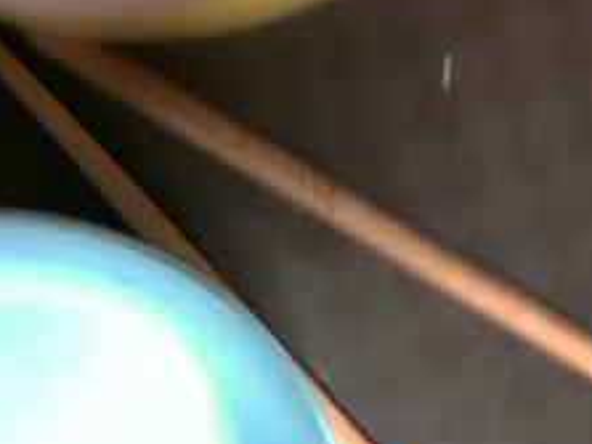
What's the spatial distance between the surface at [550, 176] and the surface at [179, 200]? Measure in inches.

3.5 inches.

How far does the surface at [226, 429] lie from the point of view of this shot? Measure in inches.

7.1 inches.

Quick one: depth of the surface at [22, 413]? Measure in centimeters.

17.5 centimeters.

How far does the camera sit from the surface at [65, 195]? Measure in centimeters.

17.8 centimeters.

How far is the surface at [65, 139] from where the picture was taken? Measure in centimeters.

17.7 centimeters.

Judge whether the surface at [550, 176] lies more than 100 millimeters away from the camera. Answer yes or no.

Yes.

